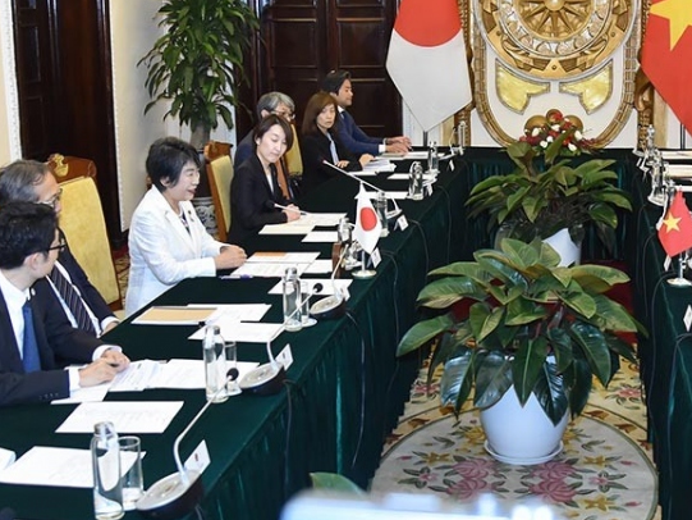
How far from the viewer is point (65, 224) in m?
4.31

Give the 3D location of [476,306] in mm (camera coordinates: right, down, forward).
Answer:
(423, 152, 3357)

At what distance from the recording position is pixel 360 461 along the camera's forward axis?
139 inches

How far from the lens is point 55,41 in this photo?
666 centimetres

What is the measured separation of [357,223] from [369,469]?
861 millimetres

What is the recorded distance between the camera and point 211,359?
8.25ft

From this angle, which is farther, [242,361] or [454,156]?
[454,156]

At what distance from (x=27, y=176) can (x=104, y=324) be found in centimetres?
52

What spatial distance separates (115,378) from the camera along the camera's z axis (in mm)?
2688

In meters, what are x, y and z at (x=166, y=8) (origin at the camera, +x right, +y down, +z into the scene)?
(-1.20, -1.71, 7.24)

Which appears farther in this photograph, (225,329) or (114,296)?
(114,296)

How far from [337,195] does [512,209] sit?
3.02ft

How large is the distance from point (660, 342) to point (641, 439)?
63cm

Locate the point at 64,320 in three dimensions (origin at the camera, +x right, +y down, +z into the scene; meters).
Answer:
(-0.76, 0.16, 3.03)

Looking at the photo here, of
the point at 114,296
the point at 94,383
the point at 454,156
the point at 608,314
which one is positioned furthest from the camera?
the point at 454,156

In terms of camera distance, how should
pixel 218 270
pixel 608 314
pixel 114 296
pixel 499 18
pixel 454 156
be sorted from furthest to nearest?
pixel 499 18 → pixel 454 156 → pixel 114 296 → pixel 218 270 → pixel 608 314

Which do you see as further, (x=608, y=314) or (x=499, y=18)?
(x=499, y=18)

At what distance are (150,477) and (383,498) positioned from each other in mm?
1561

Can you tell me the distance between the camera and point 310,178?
582cm

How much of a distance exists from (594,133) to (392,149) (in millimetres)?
1943

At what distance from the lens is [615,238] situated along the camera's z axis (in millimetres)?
5872

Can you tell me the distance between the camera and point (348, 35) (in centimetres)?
796

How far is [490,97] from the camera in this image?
7.94 meters
